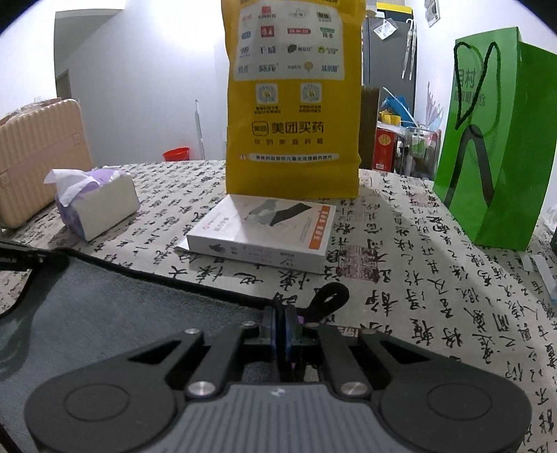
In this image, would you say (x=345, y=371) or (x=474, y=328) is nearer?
(x=345, y=371)

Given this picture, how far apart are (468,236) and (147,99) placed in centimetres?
321.6

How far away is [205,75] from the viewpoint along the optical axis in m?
2.093

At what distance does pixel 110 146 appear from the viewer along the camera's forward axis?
2772mm

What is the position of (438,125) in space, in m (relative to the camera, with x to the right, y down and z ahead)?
(1.095, -0.870, 1.390)

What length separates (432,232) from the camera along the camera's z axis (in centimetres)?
26.2

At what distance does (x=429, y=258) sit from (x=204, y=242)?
21.6cm

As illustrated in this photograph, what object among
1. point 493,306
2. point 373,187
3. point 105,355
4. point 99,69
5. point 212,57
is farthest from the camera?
point 99,69

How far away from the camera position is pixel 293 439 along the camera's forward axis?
0.040 m

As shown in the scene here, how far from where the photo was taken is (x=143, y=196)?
1.243ft

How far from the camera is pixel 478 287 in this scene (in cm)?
18.5

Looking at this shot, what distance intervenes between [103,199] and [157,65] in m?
2.890

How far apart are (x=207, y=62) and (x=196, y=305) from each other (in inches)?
107.59

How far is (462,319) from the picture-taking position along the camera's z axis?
16.1cm

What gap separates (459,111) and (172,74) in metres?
2.885

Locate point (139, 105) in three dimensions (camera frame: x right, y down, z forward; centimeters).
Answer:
(-165.8, -172.8, 238.0)

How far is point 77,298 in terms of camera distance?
0.177 metres

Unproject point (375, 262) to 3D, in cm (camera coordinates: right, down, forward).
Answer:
(8.7, 1.0, 22.4)

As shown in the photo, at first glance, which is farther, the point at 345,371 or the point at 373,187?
the point at 373,187

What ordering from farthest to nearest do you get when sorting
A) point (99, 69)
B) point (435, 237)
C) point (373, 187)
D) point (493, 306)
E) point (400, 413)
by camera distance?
point (99, 69), point (373, 187), point (435, 237), point (493, 306), point (400, 413)

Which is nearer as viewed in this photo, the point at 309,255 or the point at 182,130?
the point at 309,255

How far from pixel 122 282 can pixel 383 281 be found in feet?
0.741

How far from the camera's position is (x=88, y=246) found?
265 mm
